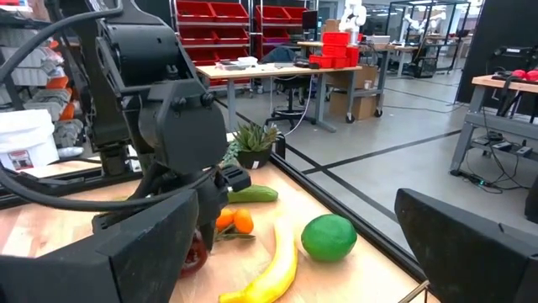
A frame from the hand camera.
[INFO] Camera frame vertical offset sign from the gripper's centerline for the lime near (330, 237): down
[INFO] the cucumber near (251, 195) lateral offset from jaws: 4.9cm to the left
[INFO] left or right from the gripper to the lime near (330, 237): right
